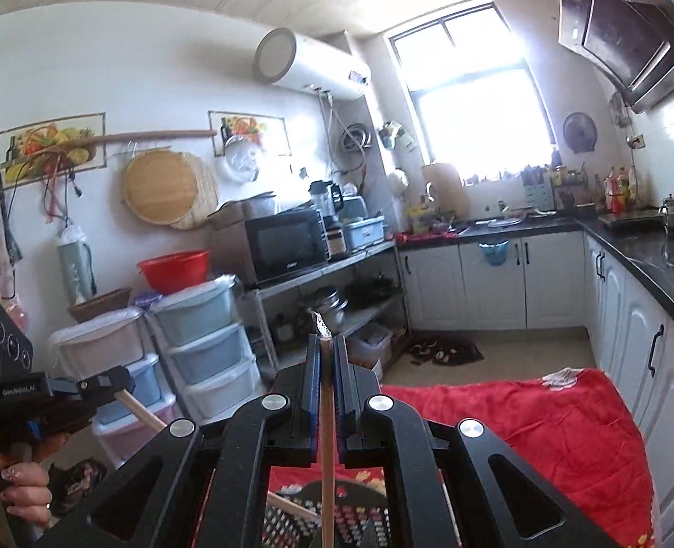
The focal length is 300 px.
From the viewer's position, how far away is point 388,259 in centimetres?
204.9

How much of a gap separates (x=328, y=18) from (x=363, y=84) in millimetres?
735

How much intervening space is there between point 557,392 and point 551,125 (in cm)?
210.0

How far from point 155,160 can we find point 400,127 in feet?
6.242

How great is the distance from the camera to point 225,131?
143.5 cm

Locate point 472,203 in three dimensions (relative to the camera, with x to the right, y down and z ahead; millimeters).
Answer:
(1085, -558, 2122)

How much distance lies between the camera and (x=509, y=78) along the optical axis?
1.676 m

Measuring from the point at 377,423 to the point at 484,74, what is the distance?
270.6 centimetres

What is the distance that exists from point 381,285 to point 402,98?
65.05 inches

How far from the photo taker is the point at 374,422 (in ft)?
0.253

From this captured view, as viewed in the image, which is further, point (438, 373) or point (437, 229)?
point (437, 229)

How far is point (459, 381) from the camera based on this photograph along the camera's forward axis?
1479mm

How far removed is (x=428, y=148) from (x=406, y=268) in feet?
3.712

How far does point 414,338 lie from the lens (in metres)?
2.064

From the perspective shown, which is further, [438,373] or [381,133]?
[381,133]

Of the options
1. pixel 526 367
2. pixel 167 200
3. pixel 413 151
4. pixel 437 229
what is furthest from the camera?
pixel 413 151

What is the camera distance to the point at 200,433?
66mm

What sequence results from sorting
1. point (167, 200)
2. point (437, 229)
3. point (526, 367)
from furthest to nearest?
point (437, 229), point (526, 367), point (167, 200)

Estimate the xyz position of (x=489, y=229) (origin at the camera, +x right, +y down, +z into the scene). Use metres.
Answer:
(0.961, -0.276, 1.661)

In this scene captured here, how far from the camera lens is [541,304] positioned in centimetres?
149.0

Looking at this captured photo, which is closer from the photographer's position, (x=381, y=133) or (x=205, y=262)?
(x=205, y=262)

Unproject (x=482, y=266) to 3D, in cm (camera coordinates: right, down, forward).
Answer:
(90.7, -4.5, 167.2)

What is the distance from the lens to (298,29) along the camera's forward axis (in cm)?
184.3
